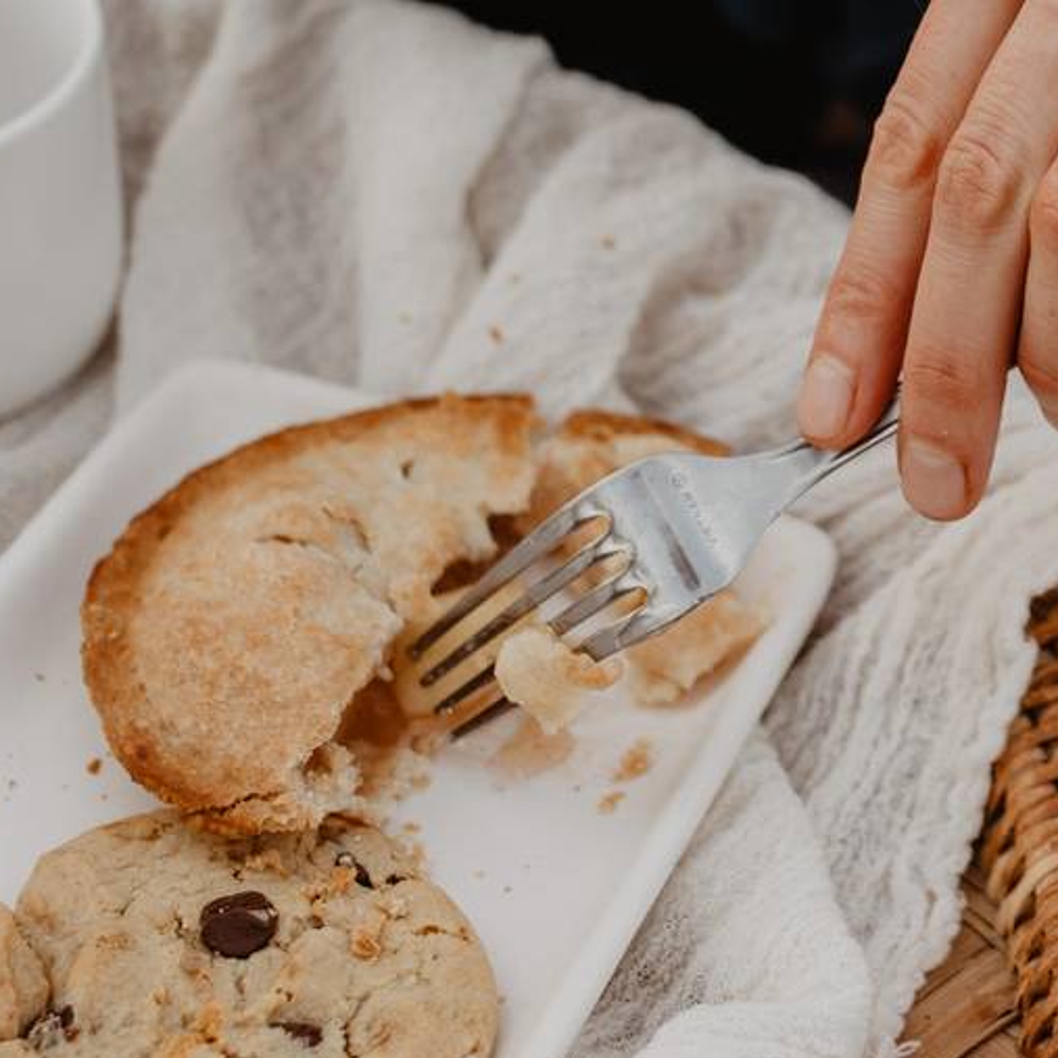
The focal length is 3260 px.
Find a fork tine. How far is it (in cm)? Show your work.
Position in the image: (522, 606)
Endpoints: (420, 683), (616, 543)
Span in pixels = sqrt((616 - 420)**2 + (683 - 543)**2) = 241 px
Actual span ~ 4.0 cm
Distance = focal length * actual span / span in pixels = 3260 * 4.0 / 241 = 54.1 cm
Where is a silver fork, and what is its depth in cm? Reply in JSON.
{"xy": [689, 531], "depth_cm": 54.4}
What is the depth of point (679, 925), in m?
0.547
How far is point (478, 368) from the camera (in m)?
0.610
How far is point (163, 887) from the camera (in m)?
0.522
